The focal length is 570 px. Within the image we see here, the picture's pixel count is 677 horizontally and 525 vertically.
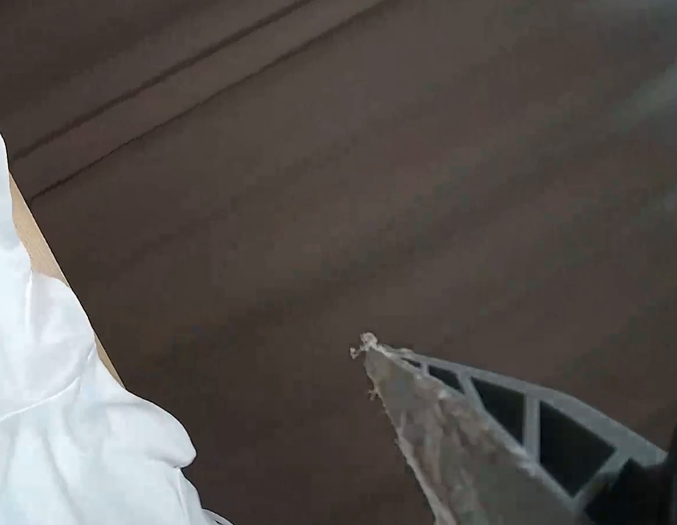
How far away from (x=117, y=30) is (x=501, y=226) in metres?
0.85

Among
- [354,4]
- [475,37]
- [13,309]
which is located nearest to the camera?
[13,309]

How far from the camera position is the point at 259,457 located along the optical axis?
3.913ft

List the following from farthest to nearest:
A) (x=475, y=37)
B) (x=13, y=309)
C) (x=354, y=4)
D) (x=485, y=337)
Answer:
(x=485, y=337) → (x=475, y=37) → (x=354, y=4) → (x=13, y=309)

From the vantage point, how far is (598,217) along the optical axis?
1251 millimetres

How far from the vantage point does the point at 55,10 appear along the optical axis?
0.94m

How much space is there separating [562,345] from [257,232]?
0.67 meters

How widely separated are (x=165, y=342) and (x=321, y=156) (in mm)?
485

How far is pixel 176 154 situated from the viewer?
1.05m

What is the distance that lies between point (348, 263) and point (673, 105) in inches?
30.80

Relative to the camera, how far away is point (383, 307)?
1189 millimetres

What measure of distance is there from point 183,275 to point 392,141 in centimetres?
48.8

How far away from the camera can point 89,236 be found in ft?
3.44

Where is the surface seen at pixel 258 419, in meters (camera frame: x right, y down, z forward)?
(-0.153, 0.325, 1.180)

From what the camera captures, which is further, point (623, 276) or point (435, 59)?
point (623, 276)

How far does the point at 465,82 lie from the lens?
45.28 inches

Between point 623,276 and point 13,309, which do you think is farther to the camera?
point 623,276

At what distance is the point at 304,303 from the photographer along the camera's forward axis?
1158 millimetres

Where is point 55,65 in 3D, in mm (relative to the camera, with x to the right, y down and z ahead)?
(-520, -371, 958)

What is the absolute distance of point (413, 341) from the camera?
1.21 metres

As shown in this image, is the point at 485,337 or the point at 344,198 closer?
the point at 344,198

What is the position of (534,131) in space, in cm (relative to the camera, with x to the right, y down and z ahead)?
(40.0, -25.7, 119.7)

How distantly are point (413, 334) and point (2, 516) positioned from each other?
1.00 meters
